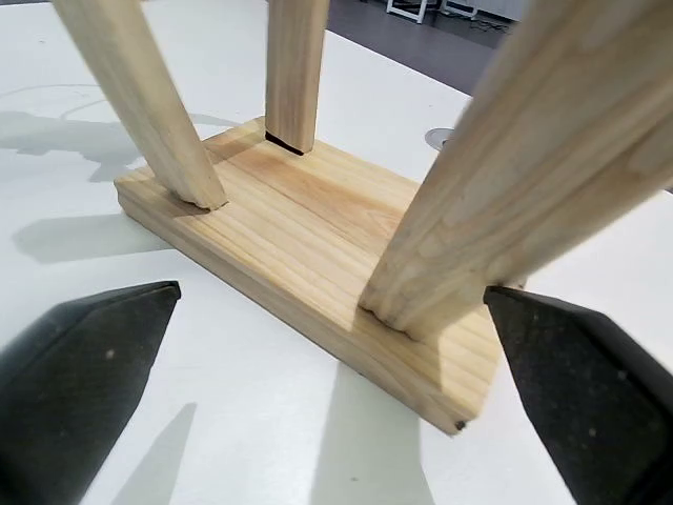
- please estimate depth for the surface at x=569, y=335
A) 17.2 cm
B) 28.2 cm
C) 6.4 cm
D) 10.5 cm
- C
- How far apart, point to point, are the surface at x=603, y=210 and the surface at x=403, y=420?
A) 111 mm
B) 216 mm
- A
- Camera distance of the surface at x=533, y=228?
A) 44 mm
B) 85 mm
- B
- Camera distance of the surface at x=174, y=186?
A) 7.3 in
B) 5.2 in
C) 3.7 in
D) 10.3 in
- A
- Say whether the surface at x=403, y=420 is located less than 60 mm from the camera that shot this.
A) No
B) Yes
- A
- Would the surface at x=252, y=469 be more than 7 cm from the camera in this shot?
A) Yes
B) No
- A
